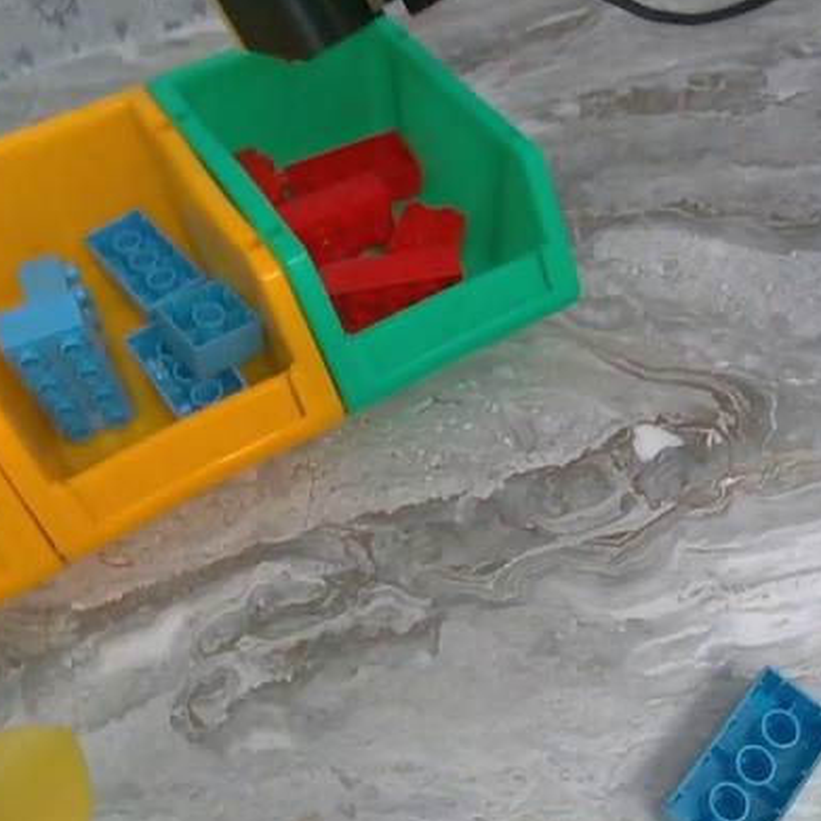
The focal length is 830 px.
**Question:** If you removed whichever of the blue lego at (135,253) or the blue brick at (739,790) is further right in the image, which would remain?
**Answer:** the blue lego

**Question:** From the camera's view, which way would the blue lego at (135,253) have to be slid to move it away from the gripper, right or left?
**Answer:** left

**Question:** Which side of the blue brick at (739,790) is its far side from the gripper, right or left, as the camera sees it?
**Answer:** right

